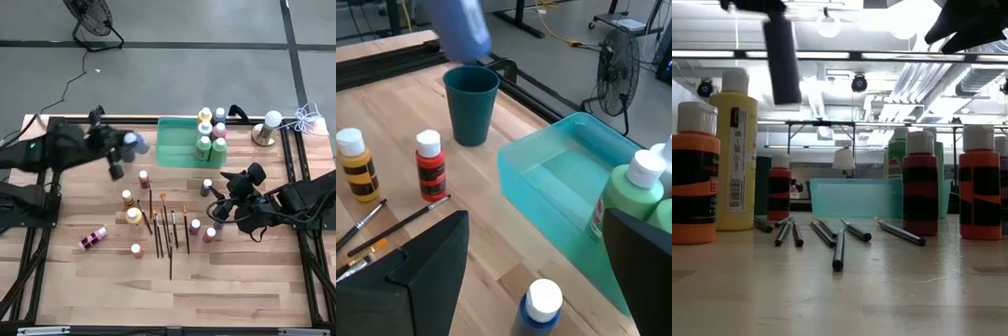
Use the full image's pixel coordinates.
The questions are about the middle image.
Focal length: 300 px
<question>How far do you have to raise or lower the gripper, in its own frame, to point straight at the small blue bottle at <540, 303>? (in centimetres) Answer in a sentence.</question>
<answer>Seen from the wrist camera, the small blue bottle at <540, 303> sits off the gripper axis vertically, at 11.9 cm down.</answer>
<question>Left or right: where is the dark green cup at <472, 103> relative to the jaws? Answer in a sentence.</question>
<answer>With the gripper as reference, the dark green cup at <472, 103> sits to the left.</answer>
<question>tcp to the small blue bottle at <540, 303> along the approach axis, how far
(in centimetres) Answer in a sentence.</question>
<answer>The forward offset of the small blue bottle at <540, 303> from the gripper's fingertips along the tool axis is 8.0 cm.</answer>
